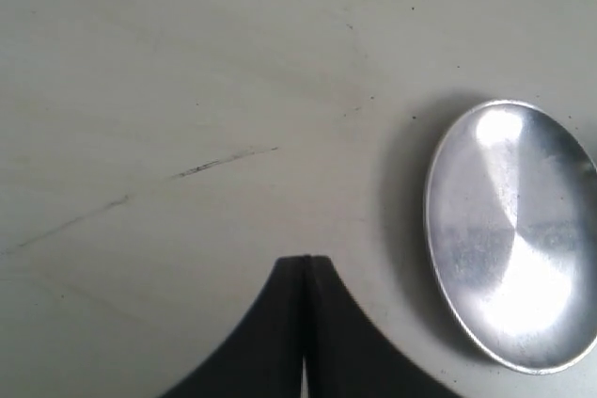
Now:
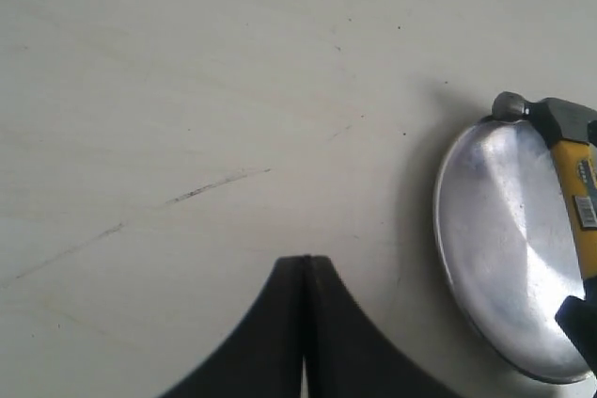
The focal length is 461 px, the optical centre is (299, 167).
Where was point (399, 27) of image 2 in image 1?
[410, 9]
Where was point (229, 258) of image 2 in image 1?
[231, 235]
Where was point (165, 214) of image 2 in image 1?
[170, 189]
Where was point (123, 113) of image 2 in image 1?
[131, 82]
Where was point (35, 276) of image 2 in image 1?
[38, 244]
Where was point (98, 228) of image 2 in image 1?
[102, 199]
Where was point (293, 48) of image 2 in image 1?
[305, 24]
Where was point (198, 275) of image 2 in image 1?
[200, 250]
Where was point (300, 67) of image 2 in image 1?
[310, 45]
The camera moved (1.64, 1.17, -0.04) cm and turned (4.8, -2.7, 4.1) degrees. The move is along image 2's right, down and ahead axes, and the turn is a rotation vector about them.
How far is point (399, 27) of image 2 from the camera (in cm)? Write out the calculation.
Same point in image 1: (410, 9)
Lens distortion: small
With the camera's turn undone = (410, 9) rotated by (-4.8, 2.7, -4.1) degrees = (420, 41)
Shift in x = 420 − 399 = 21 px
Pixels from centre = 420 − 299 = 121 px
Depth = (focal length × move right − pixels from centre × move ahead) ÷ shift = (461 × 1.64 − 121 × (-0.04)) ÷ 21 = (756.04 − (-4.84)) ÷ 21 = 760.88 ÷ 21 = 36.2 cm
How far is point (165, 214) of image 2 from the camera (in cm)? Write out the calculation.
Same point in image 1: (170, 189)
Lens distortion: small
With the camera's turn undone = (170, 189) rotated by (-4.8, 2.7, -4.1) degrees = (195, 236)
Shift in x = 195 − 165 = 30 px
Pixels from centre = 195 − 299 = -104 px
Depth = (focal length × move right − pixels from centre × move ahead) ÷ shift = (461 × 1.64 − (-104) × (-0.04)) ÷ 30 = (756.04 − 4.16) ÷ 30 = 751.88 ÷ 30 = 25.1 cm
